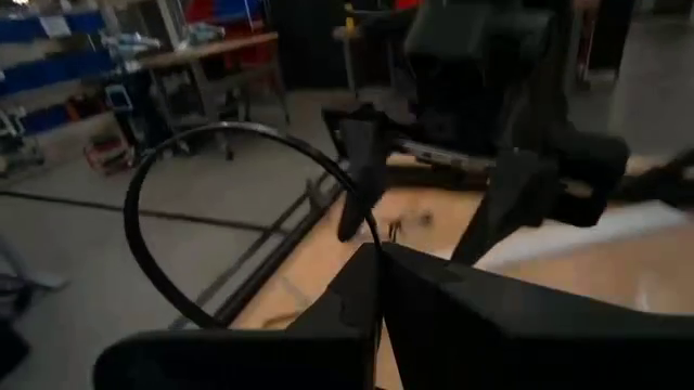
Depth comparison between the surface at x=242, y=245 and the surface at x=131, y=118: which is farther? surface at x=131, y=118
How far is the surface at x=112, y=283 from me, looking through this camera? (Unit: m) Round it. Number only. 2.0
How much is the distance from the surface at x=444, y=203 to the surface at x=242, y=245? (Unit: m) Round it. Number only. 1.7
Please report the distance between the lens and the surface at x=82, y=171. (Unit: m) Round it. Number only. 3.8
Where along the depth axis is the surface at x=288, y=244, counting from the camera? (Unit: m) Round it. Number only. 0.6
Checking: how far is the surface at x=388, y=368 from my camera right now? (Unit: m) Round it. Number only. 0.4
